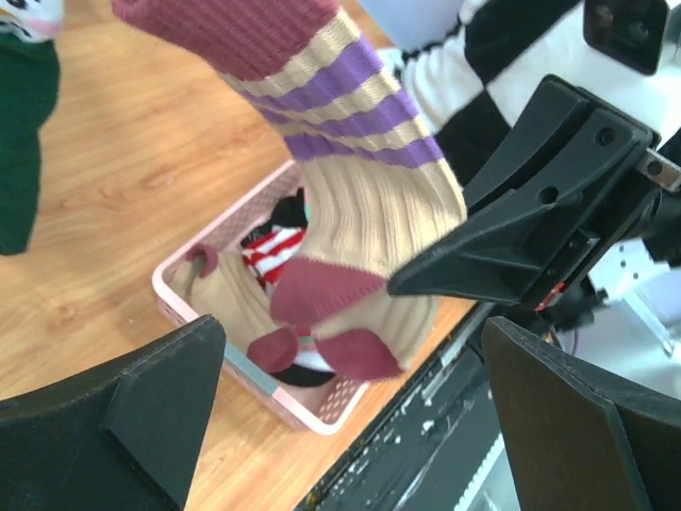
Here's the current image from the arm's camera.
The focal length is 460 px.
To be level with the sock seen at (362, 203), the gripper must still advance seven centimetres.
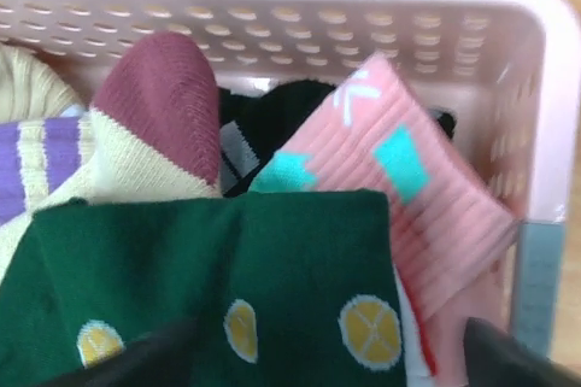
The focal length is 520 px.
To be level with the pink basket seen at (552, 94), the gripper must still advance five centimetres.
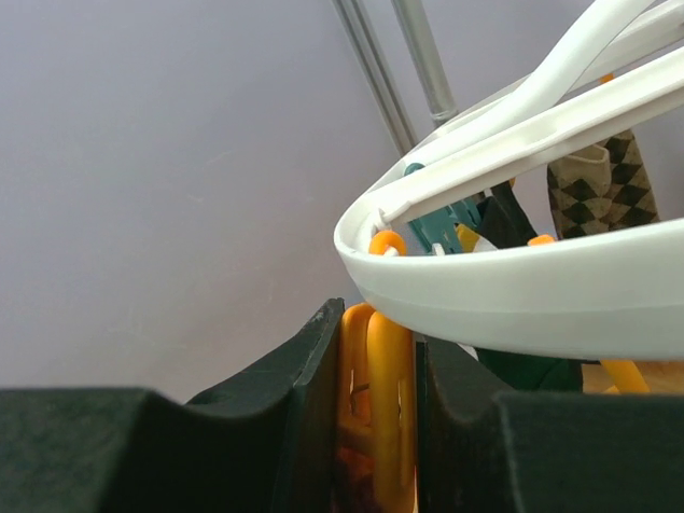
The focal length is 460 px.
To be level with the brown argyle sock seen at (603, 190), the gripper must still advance twenty centimetres.
